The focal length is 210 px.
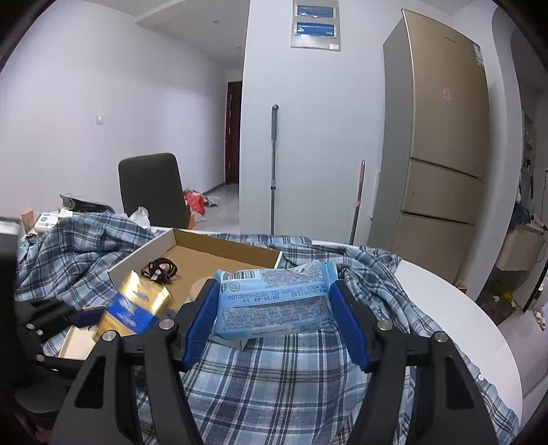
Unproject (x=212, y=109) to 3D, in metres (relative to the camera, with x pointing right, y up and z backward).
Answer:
(-1.062, 2.086, -3.148)

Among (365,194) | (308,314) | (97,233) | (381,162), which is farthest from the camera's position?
(365,194)

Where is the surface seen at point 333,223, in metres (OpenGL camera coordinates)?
(0.421, 0.037, -1.429)

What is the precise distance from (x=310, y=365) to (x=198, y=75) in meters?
3.57

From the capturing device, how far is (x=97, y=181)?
133.9cm

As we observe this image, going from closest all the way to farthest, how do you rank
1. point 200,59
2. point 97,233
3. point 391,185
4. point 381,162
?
point 97,233 → point 391,185 → point 381,162 → point 200,59

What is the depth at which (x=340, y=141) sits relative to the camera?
1216mm

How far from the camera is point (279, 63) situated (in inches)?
42.52

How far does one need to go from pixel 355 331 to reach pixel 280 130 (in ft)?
4.51

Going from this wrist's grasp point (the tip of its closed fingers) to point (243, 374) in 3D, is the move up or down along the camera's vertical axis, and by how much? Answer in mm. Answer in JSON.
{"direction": "down", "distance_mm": 123}

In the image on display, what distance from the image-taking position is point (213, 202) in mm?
3060

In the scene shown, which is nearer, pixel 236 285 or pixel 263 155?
pixel 236 285

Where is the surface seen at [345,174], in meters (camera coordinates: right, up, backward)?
(0.474, 0.355, -1.291)

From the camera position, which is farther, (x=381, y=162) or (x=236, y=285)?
(x=381, y=162)

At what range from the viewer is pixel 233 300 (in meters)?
0.11

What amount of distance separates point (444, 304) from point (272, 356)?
1.072 ft

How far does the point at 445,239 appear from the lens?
0.82 meters

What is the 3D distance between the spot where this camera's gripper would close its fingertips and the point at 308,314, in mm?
30

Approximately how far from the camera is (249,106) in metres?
1.24

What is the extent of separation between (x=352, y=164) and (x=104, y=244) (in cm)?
134.5

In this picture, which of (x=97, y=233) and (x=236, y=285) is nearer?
(x=236, y=285)

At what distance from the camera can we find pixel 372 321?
7.6 centimetres

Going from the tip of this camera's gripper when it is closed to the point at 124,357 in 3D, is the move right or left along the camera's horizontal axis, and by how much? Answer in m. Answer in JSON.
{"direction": "left", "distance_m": 0.059}

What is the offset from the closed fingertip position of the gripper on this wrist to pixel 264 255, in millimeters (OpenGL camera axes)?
(-17, -12, -243)

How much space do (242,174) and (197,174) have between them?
80.58 inches

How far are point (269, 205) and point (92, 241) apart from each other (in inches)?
47.79

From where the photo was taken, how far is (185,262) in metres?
0.38
